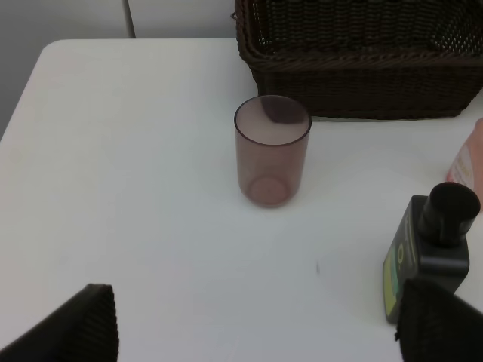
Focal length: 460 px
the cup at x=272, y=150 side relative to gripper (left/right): Right
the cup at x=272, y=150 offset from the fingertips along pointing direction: 0.27 m
